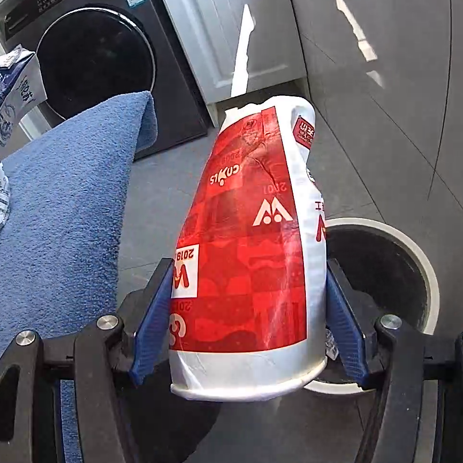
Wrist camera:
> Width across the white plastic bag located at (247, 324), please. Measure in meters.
0.056 meters
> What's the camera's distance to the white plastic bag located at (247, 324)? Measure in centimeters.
8.9 centimeters
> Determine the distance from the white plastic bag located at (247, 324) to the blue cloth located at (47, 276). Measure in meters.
0.225 meters
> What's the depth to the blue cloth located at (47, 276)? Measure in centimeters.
21.5 centimeters
